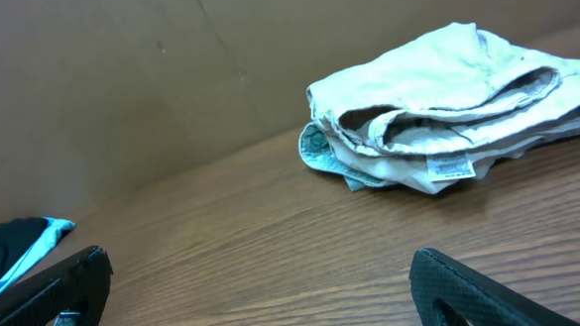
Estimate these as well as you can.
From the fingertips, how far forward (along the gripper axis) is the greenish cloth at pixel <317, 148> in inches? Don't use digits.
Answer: Fifteen inches
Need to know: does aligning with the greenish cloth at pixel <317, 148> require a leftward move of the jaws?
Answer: No
